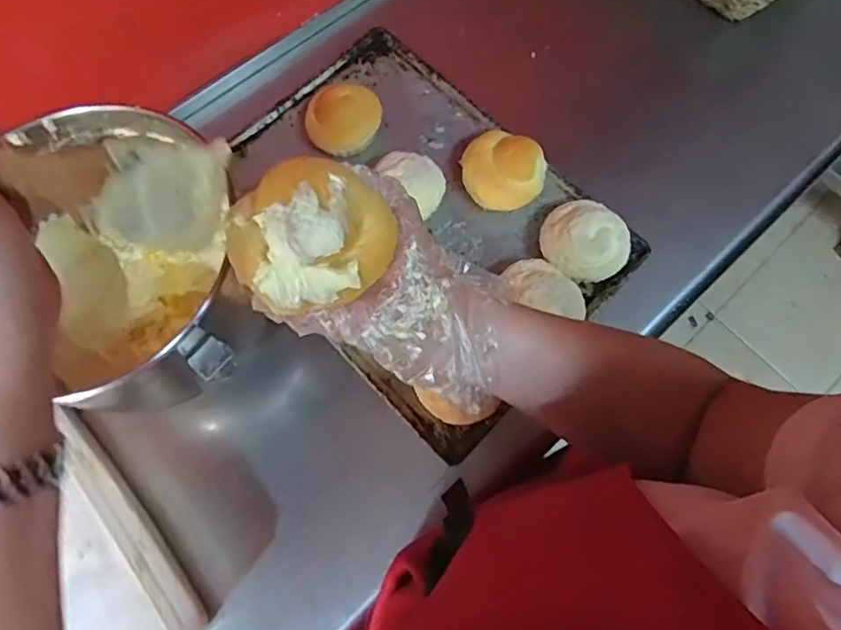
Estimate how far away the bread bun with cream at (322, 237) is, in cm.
33.8
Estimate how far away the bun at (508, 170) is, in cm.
67.2
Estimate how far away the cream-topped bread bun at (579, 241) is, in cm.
63.1
